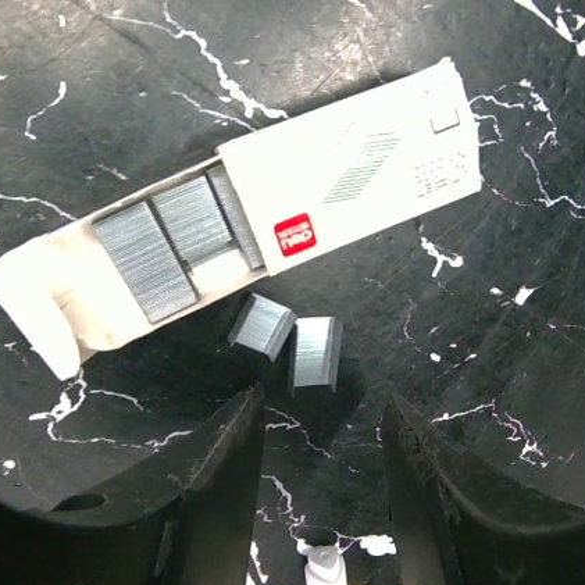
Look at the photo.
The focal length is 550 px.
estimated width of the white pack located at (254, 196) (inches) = 1.1
